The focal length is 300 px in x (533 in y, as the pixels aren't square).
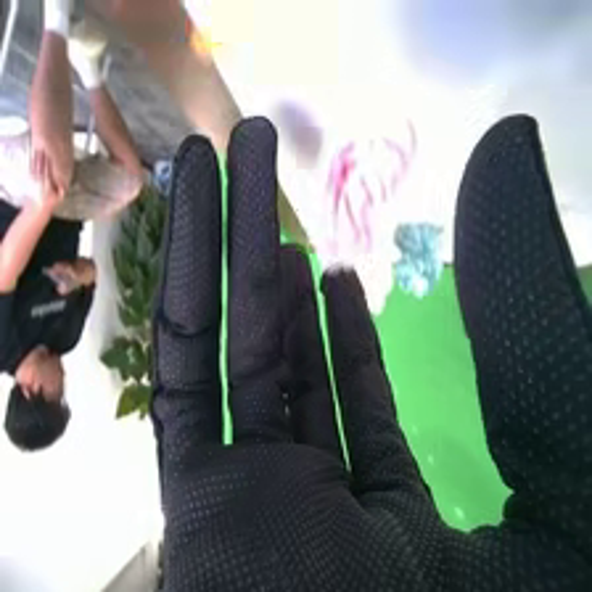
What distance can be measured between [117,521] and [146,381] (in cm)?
83.0

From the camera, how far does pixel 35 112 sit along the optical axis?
3.537 ft

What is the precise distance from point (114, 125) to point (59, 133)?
0.294 meters

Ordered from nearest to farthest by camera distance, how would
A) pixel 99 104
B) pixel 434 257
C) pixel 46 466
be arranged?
pixel 434 257
pixel 99 104
pixel 46 466

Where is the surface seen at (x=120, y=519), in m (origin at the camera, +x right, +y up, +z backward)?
(-1.758, -1.245, -2.909)

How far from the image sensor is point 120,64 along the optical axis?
137.2 cm

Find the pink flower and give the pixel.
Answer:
(360, 191)

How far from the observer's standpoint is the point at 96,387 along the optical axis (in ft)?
8.624

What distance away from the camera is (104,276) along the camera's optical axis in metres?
2.701

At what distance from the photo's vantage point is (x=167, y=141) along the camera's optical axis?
212.1 cm

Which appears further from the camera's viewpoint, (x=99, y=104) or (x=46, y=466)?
(x=46, y=466)

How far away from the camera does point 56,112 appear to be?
110.6 cm

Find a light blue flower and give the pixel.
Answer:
(418,257)

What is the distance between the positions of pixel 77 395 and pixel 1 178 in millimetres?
1716

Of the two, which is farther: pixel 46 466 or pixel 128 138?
pixel 46 466

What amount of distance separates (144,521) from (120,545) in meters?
0.348

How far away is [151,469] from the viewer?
3.364 m

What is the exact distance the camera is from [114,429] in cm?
281.2

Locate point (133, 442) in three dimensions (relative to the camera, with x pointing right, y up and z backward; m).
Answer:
(-1.705, -0.861, -3.054)
